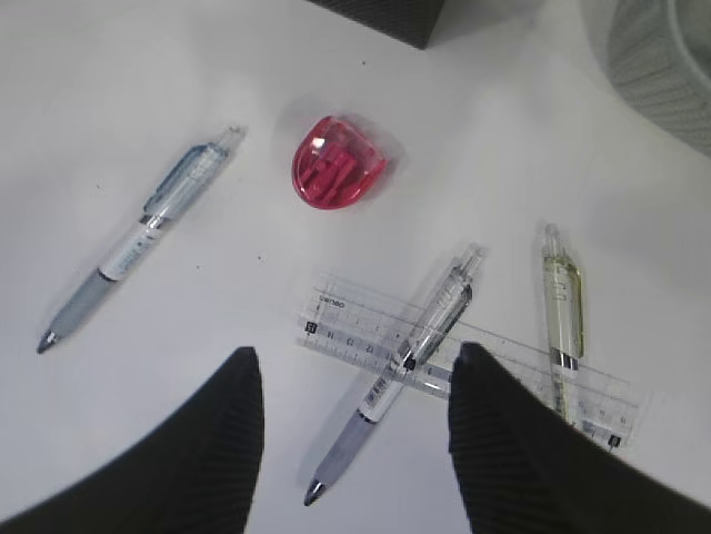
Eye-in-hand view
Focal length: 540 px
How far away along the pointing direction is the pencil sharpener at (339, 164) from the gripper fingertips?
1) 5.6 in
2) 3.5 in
1
